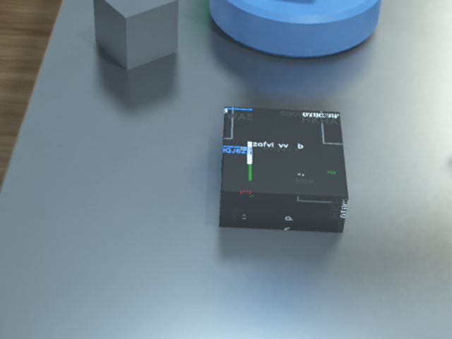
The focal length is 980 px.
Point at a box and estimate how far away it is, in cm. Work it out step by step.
Pixel: (282, 170)
Edge pixels: (222, 166), (345, 172)
Apparent size = √((345 - 222)² + (172 - 166)²) = 123 px
Physical size ≈ 7.1 cm
Distance from the camera = focal length × physical size / apparent size = 980 × 7.1 / 123 = 56.6 cm
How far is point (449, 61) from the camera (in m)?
0.707
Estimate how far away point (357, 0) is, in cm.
69.7
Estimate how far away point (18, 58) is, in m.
1.913
